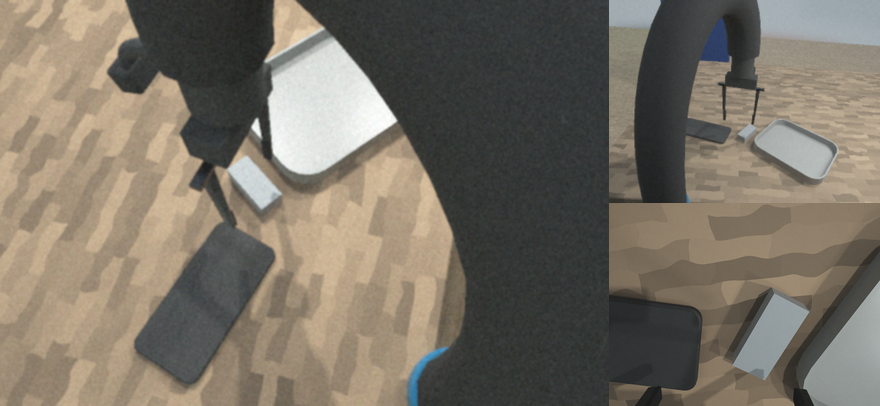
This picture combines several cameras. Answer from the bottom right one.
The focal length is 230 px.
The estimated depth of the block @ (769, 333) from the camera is 17 cm.
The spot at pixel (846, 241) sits 17 cm from the camera.
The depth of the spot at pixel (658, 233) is 17 cm.
